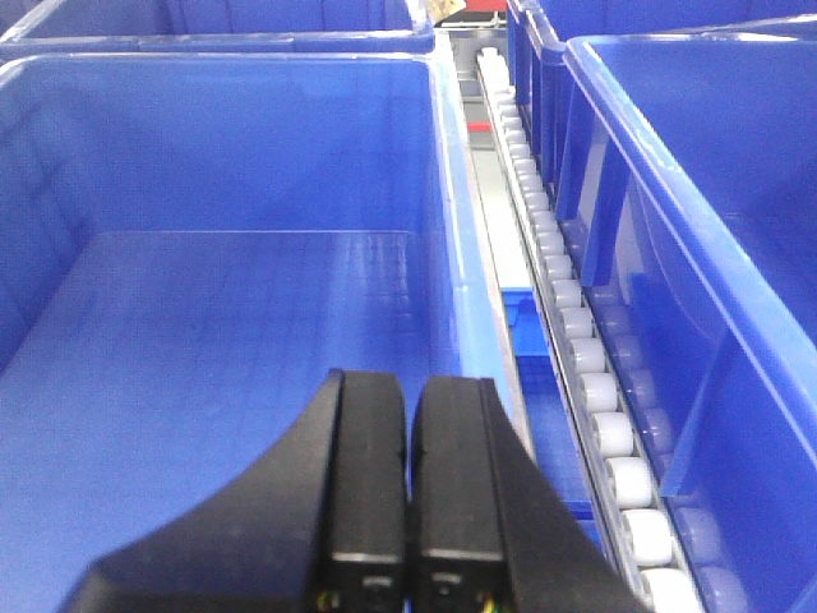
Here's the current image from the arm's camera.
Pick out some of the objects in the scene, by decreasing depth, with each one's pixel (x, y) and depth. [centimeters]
1. metal roller track: [531, 202]; 64.4 cm
2. blue plastic bin: [190, 244]; 54.8 cm
3. blue plastic bin: [687, 198]; 31.9 cm

